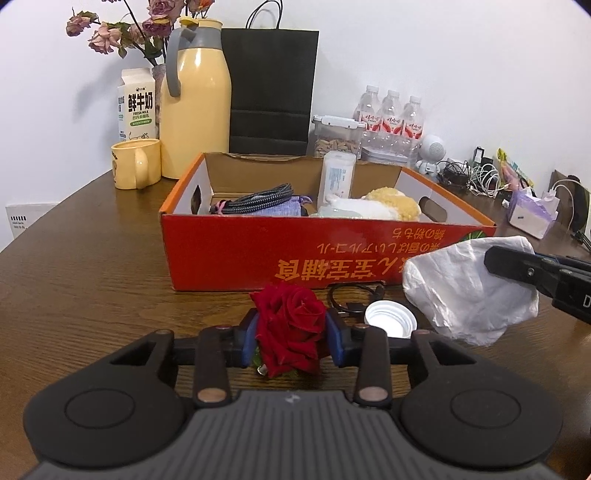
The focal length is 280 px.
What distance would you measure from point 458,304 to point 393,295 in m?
0.08

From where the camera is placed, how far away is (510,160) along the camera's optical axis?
2.291ft

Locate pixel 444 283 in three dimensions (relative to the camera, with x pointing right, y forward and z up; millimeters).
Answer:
(106, 173, -25)

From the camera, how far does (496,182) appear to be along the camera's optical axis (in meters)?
0.66

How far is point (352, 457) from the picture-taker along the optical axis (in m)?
0.04

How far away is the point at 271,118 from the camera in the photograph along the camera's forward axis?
560mm

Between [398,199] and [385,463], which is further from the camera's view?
[398,199]

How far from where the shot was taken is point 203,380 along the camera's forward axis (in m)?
0.07

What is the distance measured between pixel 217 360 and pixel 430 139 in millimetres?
771

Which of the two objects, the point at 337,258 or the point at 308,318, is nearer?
the point at 308,318

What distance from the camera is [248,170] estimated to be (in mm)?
394

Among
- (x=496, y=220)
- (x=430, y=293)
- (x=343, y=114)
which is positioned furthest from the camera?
(x=343, y=114)

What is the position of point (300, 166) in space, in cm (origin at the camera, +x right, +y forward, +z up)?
(1.1, 40.5, 12.2)

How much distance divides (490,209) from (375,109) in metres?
0.40

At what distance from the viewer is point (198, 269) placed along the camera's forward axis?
207 mm

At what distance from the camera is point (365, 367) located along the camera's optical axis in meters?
0.07

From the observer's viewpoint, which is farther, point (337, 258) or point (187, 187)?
point (187, 187)

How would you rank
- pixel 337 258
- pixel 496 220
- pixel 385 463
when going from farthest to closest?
1. pixel 496 220
2. pixel 337 258
3. pixel 385 463

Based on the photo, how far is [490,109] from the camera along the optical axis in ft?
2.09

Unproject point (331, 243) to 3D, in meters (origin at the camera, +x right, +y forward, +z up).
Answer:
(0.029, 0.212, 0.003)

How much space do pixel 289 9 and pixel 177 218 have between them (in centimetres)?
67.2

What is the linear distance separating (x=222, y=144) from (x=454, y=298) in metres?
0.47

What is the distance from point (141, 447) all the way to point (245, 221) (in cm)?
16.3
